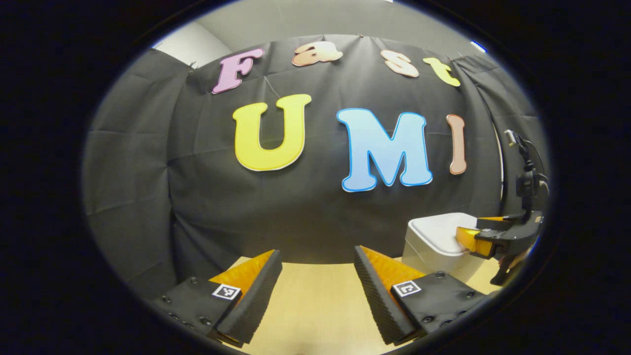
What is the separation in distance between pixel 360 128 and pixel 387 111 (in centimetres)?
16.1

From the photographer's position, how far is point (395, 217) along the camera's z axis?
0.56 m

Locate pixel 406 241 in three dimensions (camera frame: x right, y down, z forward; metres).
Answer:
(0.248, 0.183, 0.354)

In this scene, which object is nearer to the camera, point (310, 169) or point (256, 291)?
point (256, 291)

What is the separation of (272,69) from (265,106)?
0.890 ft

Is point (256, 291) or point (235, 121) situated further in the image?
point (235, 121)

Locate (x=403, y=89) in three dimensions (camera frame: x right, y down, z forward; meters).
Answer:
(0.399, -0.480, 0.520)

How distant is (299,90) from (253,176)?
0.46m

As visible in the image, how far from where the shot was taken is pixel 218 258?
0.65 metres

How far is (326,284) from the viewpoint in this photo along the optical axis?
1.596 ft

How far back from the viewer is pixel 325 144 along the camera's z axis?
562mm

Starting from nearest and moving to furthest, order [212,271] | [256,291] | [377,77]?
[256,291], [377,77], [212,271]

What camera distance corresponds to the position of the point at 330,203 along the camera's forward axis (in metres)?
0.57

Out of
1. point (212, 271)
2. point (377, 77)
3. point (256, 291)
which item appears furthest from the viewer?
point (212, 271)

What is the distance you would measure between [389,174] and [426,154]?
20.8 cm

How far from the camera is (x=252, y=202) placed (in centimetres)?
59.3

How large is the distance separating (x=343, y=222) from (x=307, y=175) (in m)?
0.24

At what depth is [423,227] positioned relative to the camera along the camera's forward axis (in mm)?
329

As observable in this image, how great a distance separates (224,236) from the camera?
63.4cm

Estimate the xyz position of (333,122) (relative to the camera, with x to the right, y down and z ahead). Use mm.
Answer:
(64, -258, 555)

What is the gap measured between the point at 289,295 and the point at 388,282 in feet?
1.75

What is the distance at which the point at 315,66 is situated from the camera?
55.0 cm

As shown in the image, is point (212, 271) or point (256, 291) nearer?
point (256, 291)
